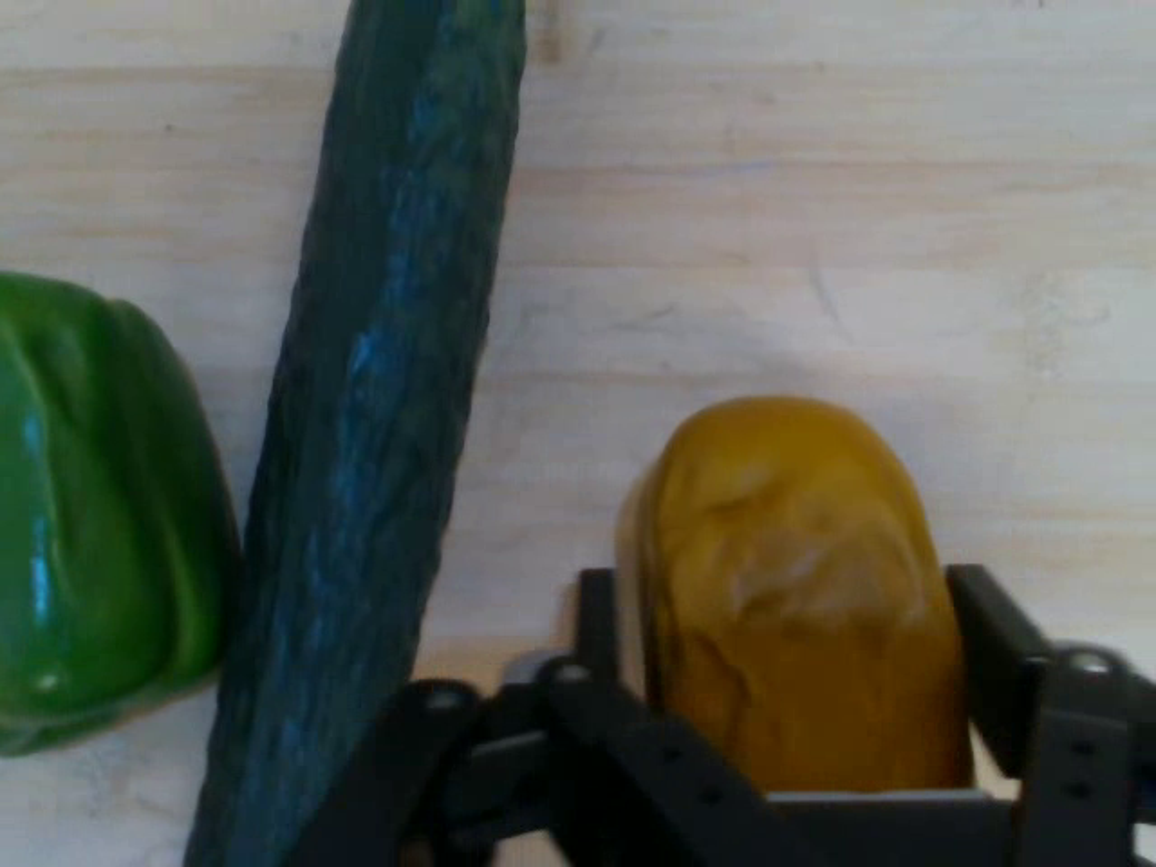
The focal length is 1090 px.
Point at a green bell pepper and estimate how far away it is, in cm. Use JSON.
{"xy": [91, 542], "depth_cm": 18.7}
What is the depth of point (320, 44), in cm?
25.8
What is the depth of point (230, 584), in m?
0.22
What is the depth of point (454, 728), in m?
0.13
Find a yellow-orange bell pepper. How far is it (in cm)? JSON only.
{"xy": [795, 578], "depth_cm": 17.3}
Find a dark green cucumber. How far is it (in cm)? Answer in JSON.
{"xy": [382, 452], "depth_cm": 20.3}
